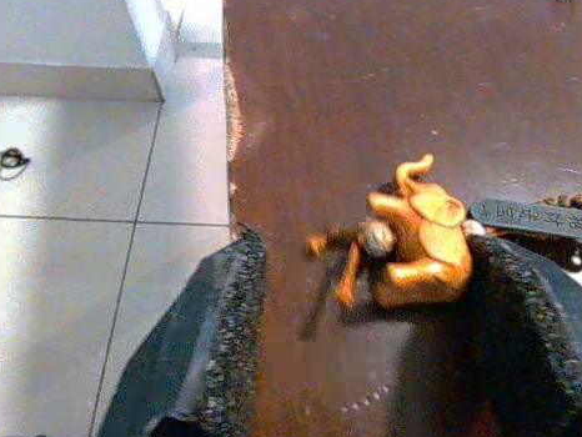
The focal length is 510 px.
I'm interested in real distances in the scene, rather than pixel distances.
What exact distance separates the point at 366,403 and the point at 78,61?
887mm

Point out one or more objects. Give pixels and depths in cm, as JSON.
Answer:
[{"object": "dark brown wooden bench", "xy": [451, 39], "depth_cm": 14.0}]

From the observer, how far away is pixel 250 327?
89mm

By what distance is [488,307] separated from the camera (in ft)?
0.306

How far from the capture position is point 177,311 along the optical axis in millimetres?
86

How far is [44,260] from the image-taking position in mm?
843

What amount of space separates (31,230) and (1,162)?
138 mm

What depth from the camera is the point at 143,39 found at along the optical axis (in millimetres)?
815

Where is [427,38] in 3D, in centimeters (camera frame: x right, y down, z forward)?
(3.9, -5.2, 14.0)

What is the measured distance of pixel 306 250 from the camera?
113 millimetres

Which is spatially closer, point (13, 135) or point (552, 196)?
point (552, 196)

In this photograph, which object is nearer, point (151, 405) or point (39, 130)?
point (151, 405)

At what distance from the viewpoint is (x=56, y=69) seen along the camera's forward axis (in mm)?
863

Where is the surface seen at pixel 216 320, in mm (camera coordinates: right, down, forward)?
(-12, 16, 81)

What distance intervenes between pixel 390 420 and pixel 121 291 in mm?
784

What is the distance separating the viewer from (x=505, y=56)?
136 mm

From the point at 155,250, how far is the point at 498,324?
79.8 centimetres
